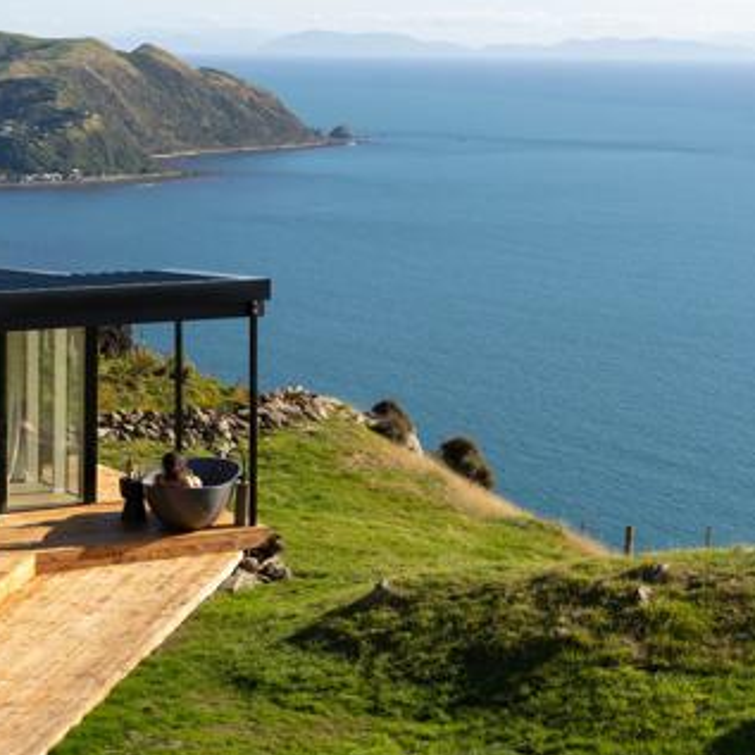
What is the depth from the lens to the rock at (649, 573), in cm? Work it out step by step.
Opposite edges: (631, 575), (670, 572)
True size across the line of sight ≈ 30.9 cm
Size in pixels = √((670 - 631)² + (575 - 572)²) = 39 px
Focal length ≈ 1730 px
Depth = focal length × true size / size in pixels = 1730 × 30.9 / 39 = 1370.7 cm
